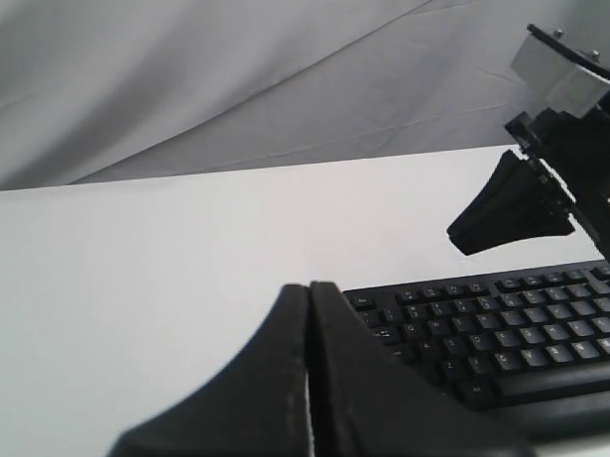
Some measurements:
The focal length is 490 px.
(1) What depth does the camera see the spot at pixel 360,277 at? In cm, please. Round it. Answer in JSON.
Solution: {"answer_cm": 46}
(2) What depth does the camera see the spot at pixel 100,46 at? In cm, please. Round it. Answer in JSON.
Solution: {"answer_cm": 79}
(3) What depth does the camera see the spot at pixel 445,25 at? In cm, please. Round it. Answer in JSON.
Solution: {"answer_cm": 95}
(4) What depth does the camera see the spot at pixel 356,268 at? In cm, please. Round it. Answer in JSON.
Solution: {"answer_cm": 47}
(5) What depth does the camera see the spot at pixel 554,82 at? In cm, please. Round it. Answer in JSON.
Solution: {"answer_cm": 26}
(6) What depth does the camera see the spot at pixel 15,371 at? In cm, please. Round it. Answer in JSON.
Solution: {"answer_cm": 37}
